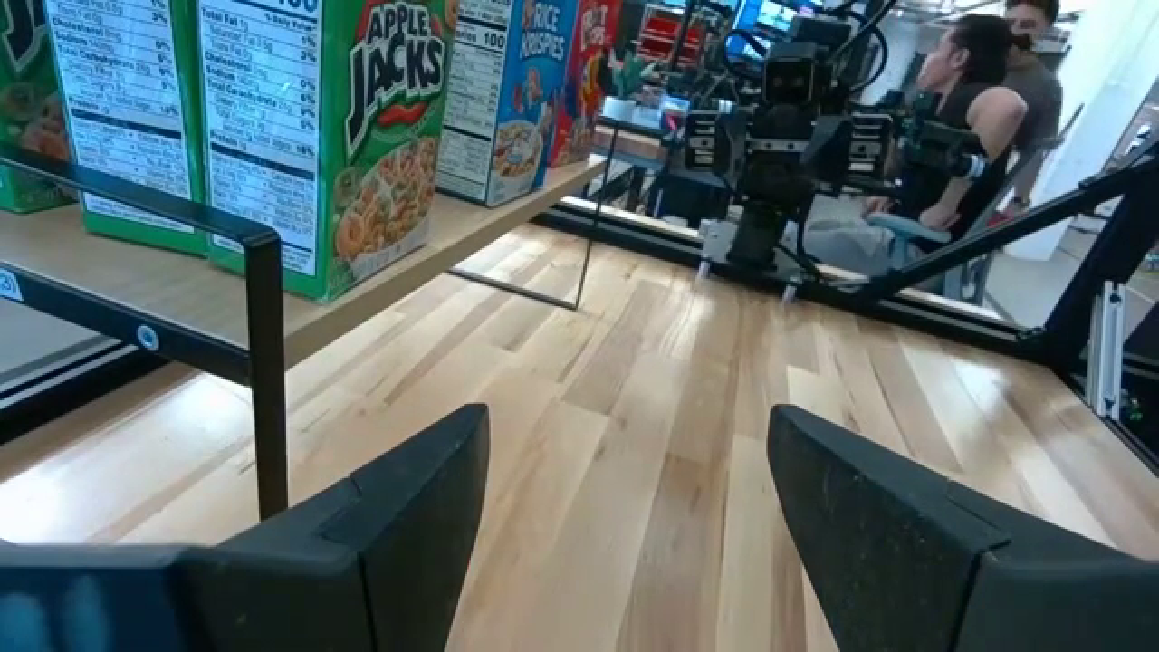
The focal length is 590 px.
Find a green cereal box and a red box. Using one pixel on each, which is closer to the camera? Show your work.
Green cereal box: pixel (323, 69), depth ≈ 15.2 cm
Red box: pixel (569, 154), depth ≈ 44.0 cm
Depths: 15.2 < 44.0
Closer: green cereal box
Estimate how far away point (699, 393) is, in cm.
47.6
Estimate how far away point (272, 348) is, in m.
0.155
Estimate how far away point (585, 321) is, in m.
0.553
